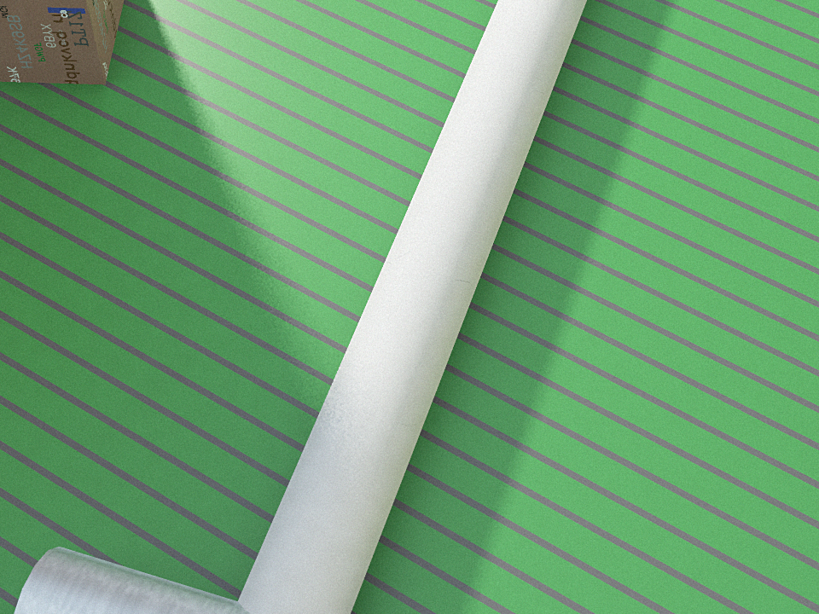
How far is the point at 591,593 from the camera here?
37.2 cm

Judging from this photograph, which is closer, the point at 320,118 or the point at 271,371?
the point at 271,371

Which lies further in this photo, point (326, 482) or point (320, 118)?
point (320, 118)

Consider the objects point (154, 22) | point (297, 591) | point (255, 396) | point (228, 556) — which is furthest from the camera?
point (154, 22)

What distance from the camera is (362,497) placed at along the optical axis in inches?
14.21

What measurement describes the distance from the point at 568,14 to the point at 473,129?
0.190 feet

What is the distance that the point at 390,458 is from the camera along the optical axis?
370 mm

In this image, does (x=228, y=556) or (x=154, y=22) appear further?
(x=154, y=22)

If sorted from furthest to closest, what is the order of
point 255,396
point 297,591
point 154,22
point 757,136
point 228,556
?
point 154,22 → point 757,136 → point 255,396 → point 228,556 → point 297,591

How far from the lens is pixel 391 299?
1.288 ft

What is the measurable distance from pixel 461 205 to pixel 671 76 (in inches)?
3.92

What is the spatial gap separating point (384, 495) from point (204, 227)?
0.363 ft

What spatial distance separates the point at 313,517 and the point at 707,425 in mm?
108

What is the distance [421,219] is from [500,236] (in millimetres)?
35

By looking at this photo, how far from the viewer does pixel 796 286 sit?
1.396ft

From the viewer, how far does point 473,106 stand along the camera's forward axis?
1.416 feet

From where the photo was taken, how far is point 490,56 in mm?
444

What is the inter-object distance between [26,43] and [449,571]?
0.664ft

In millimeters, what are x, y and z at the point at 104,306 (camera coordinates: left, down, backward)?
(82, 0, -423)

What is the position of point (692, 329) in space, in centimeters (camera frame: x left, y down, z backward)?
(-7.5, 0.6, -41.7)

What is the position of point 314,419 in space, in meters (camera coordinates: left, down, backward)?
(0.024, 0.029, -0.401)

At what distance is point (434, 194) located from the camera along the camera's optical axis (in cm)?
41.3

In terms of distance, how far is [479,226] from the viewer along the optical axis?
41.1cm
